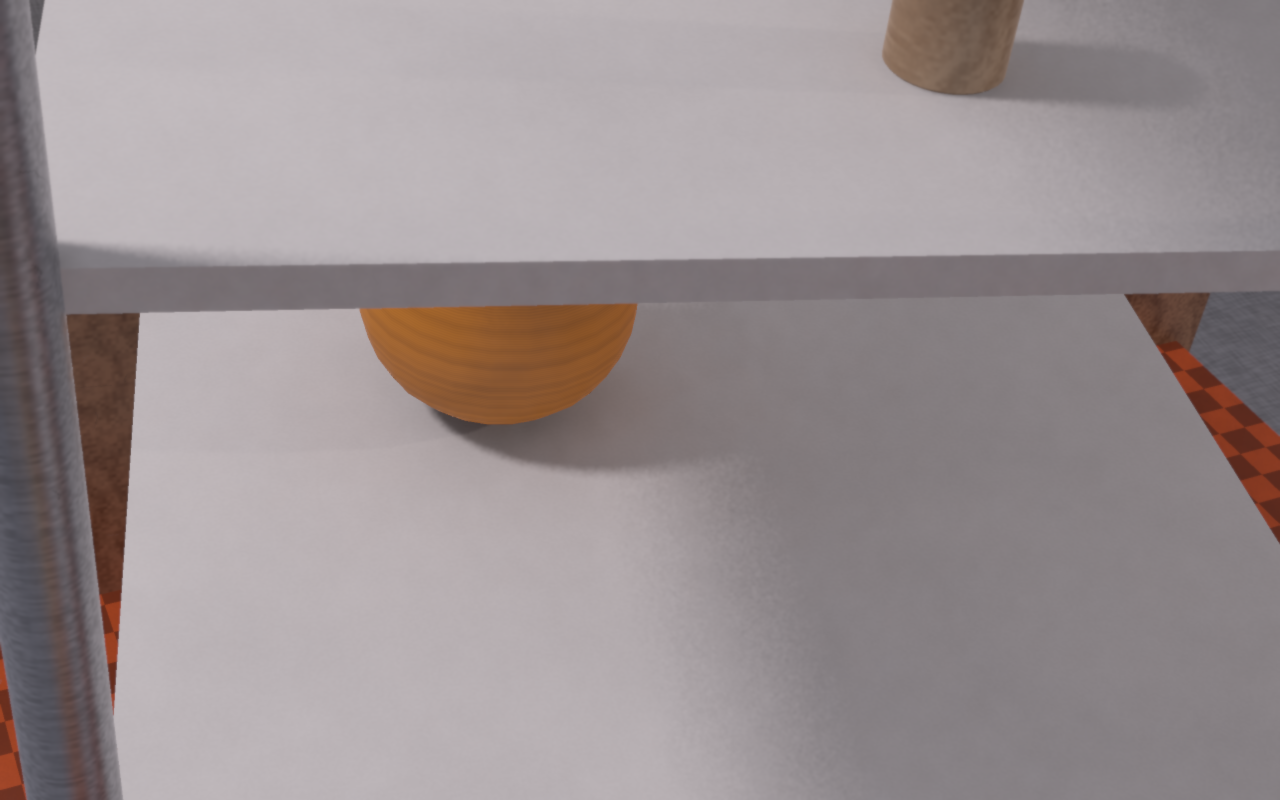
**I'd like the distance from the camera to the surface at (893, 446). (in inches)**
16.4 inches.

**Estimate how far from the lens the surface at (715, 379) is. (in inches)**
16.9 inches.

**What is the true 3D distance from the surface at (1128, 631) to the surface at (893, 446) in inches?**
2.7 inches.

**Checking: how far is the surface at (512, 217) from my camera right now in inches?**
9.1 inches.

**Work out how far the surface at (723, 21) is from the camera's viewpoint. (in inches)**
11.0 inches.

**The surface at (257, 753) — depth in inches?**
13.0 inches.

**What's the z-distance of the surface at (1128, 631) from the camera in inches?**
14.9 inches.

